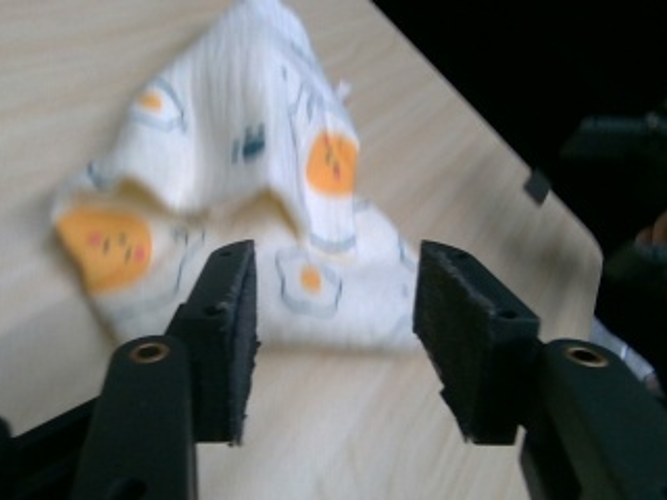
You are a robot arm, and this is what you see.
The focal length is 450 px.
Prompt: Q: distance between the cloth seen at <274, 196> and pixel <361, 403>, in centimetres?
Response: 9.3 cm

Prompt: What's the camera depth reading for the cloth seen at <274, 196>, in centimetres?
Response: 17.0 cm

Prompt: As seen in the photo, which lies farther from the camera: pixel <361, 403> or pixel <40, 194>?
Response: pixel <361, 403>

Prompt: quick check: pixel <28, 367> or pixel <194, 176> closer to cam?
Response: pixel <28, 367>

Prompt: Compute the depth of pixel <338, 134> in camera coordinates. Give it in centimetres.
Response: 22.4 cm

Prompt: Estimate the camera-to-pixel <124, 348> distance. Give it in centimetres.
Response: 6.6 cm

